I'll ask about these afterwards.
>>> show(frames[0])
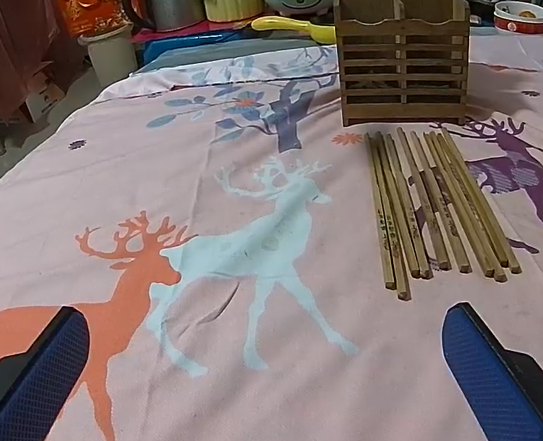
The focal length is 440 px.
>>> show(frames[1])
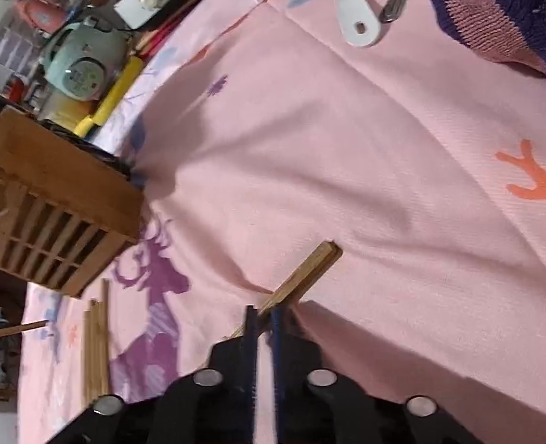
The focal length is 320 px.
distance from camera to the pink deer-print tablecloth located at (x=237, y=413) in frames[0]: 0.210 m
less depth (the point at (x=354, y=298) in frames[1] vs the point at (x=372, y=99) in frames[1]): the point at (x=354, y=298) in frames[1]
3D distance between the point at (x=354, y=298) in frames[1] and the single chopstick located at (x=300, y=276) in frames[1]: 0.023 m
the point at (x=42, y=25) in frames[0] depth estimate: 1.734 m
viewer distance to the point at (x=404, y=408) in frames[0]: 0.202 m
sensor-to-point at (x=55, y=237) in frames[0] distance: 0.351 m
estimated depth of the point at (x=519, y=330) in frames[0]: 0.226 m
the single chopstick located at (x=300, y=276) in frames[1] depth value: 0.118 m
